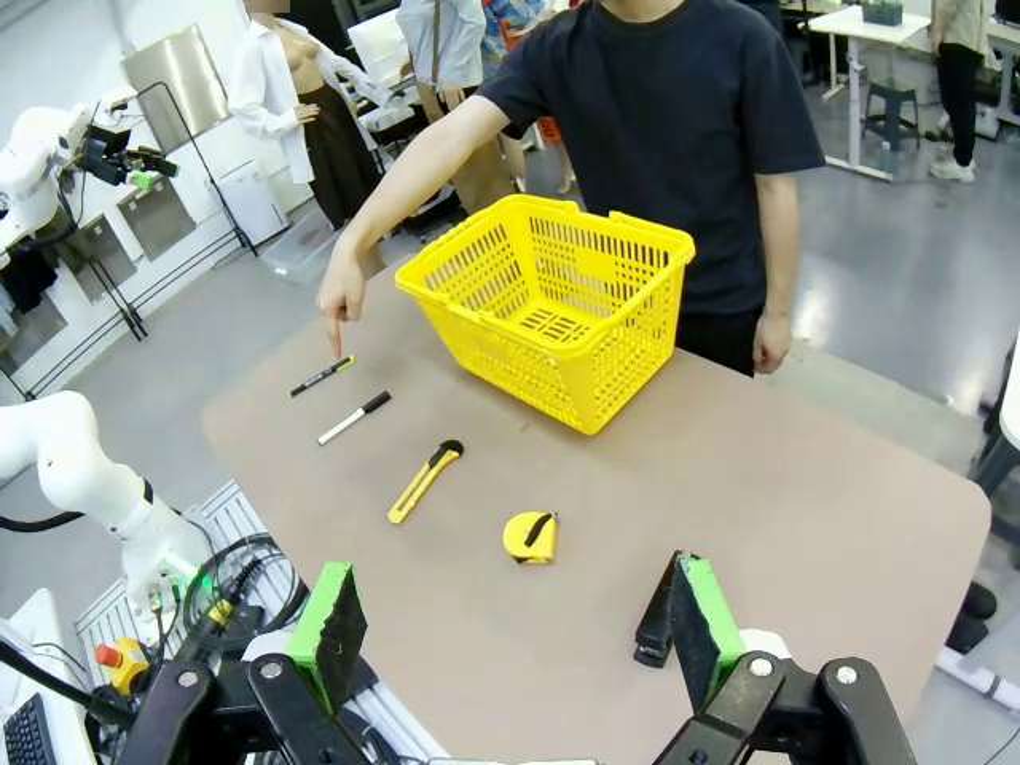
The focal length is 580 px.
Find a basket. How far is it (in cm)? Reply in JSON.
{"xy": [550, 298], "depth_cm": 95.6}
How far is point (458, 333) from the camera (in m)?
0.794
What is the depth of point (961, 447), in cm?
147.2
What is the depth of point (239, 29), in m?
3.291
